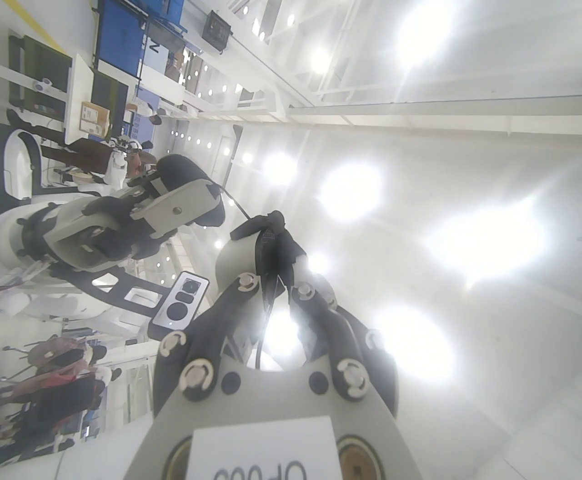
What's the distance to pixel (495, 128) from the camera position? It's roughly 2.92 m from the lens.
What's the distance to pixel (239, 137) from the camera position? It's roughly 6.17 m from the lens.
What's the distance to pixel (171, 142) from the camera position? It's roughly 6.57 m from the lens.
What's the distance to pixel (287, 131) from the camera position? It's roughly 5.12 m from the lens.
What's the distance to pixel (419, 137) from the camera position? It's roughly 3.47 m from the lens.
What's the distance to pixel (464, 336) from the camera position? It's roughly 3.00 m from the lens.
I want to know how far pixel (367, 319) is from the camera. 3.76 m from the camera.
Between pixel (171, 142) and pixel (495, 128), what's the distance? Approximately 7.71 m.
